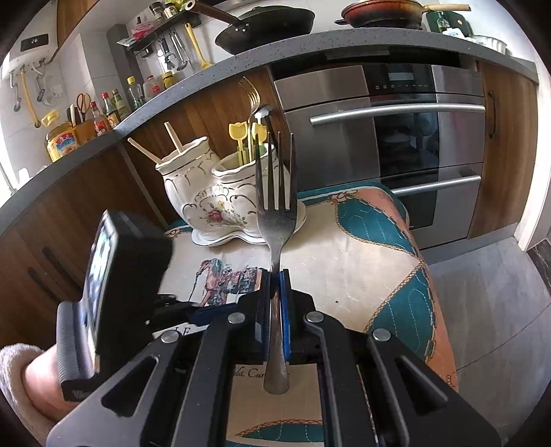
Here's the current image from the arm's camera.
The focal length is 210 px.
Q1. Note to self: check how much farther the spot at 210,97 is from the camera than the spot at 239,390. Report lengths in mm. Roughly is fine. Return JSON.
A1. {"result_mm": 270}

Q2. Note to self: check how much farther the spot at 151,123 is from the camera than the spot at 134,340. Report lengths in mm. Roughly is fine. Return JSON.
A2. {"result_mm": 377}

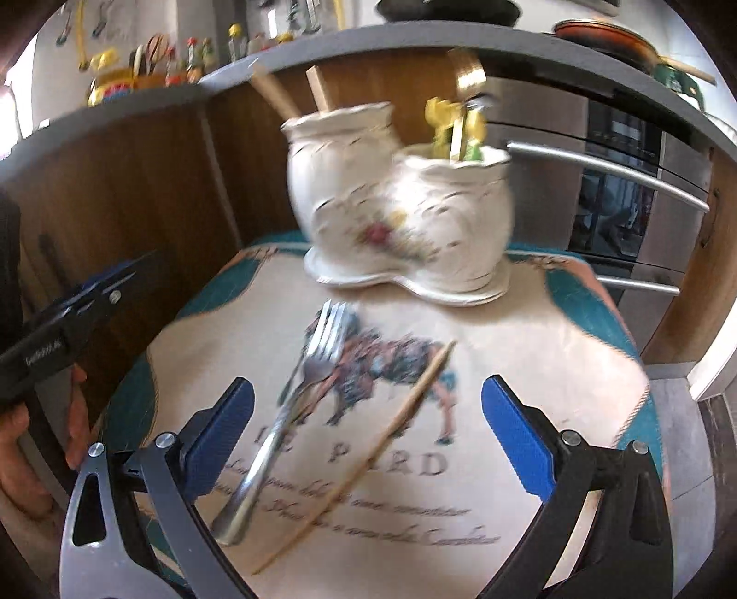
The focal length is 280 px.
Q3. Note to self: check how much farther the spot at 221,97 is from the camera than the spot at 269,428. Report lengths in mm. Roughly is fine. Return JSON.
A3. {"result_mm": 220}

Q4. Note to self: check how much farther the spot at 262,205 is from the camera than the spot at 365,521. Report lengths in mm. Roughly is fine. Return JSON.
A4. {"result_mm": 411}

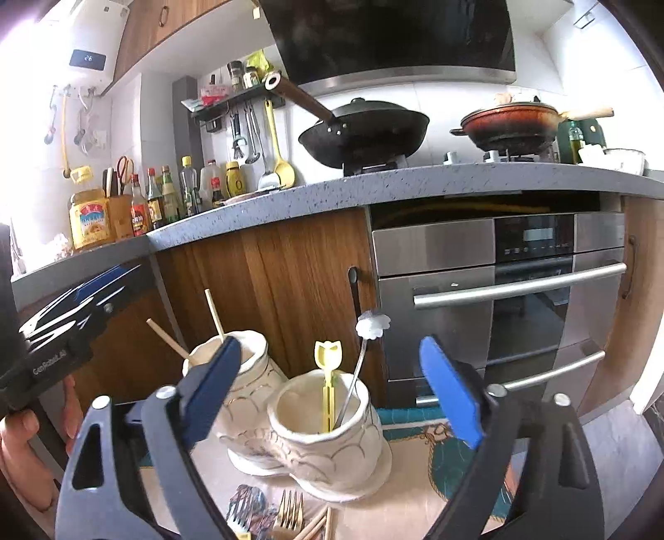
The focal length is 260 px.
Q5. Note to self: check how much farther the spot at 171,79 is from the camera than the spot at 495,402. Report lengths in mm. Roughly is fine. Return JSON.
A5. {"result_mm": 716}

